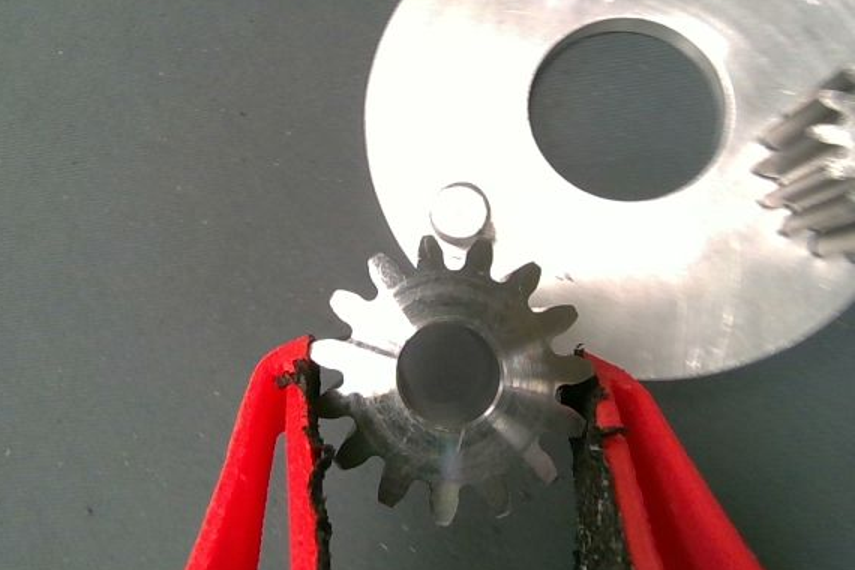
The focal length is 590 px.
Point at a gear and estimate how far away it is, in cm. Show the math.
Pixel: (453, 372)
Edge pixels: (419, 254), (484, 496)
Size in the image = √((484 − 419)² + (496 − 254)²) = 251 px
Actual size ≈ 3.5 cm
Distance from the camera = focal length × actual size ÷ size in the image = 590 × 3.5 ÷ 251 = 8.2 cm
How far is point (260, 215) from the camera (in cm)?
16.3
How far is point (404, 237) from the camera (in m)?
0.15
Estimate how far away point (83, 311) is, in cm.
16.6
